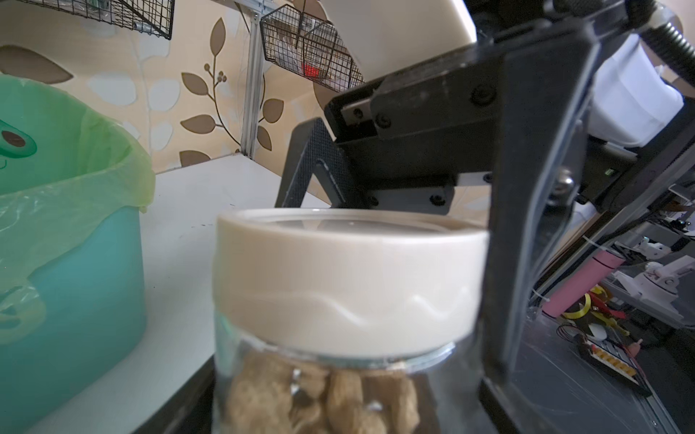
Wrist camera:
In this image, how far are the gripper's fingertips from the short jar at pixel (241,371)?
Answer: The short jar at pixel (241,371) is 4.9 centimetres away.
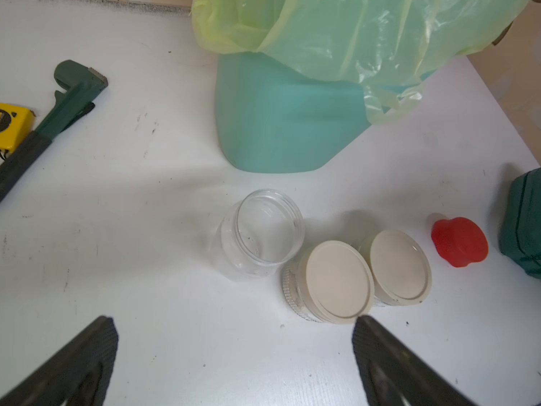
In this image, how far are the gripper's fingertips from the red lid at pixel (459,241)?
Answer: The red lid at pixel (459,241) is 42.4 centimetres away.
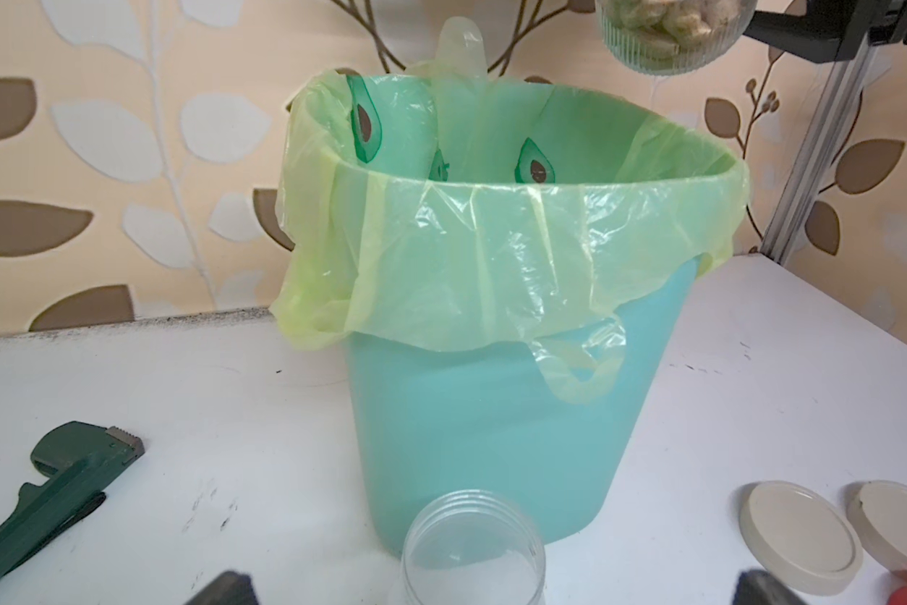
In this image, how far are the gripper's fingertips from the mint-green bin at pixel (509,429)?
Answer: The mint-green bin at pixel (509,429) is 16.1 centimetres away.
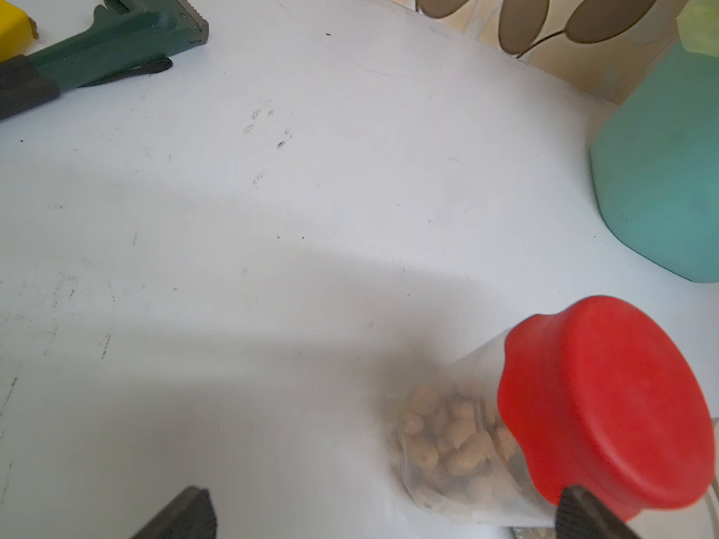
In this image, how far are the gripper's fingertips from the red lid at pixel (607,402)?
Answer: The red lid at pixel (607,402) is 7.2 centimetres away.
